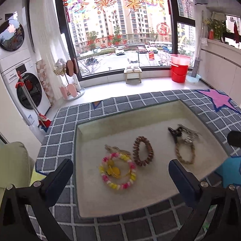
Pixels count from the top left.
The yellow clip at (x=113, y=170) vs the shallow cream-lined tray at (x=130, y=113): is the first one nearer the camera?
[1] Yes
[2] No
[1] Yes
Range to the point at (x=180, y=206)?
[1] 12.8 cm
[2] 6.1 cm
[1] 12.8 cm
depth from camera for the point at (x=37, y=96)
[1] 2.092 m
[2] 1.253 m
[2] 1.253 m
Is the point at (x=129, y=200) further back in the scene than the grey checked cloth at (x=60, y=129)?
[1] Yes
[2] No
[2] No
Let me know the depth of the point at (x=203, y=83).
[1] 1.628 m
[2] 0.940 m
[1] 1.628 m
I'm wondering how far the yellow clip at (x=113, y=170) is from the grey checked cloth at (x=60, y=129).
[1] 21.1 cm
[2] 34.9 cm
[1] 21.1 cm
